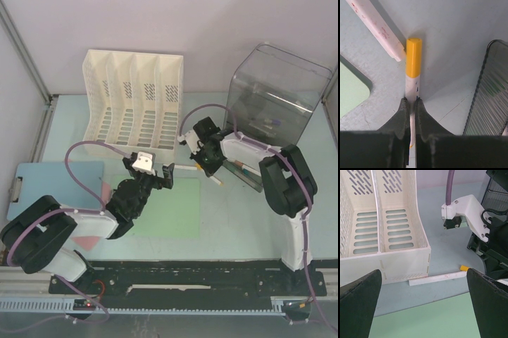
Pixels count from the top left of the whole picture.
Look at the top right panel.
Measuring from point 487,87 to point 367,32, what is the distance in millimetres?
108

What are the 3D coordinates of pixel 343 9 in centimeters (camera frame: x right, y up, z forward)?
(-5.7, 5.3, 10.3)

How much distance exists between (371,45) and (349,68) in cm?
2.9

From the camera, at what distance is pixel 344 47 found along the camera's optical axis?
117mm

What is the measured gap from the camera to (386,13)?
108mm

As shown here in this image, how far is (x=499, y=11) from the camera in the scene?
0.385 ft

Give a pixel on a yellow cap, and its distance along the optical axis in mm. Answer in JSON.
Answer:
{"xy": [413, 57], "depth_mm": 118}

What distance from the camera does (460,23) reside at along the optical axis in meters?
0.118

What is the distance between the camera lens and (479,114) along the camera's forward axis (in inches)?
5.79

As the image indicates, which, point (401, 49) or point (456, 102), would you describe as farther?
point (456, 102)

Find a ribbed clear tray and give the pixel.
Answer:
(502, 94)

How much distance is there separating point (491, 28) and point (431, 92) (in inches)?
2.95

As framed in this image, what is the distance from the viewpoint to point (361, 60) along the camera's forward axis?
12.4cm

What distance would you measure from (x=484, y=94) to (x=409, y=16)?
0.092 m

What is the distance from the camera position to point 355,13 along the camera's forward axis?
0.346 feet

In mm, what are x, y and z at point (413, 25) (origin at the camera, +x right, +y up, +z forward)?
(-8, 45, 115)

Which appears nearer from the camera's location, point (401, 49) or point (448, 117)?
point (401, 49)

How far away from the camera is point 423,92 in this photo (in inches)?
5.84

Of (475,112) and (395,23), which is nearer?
(395,23)
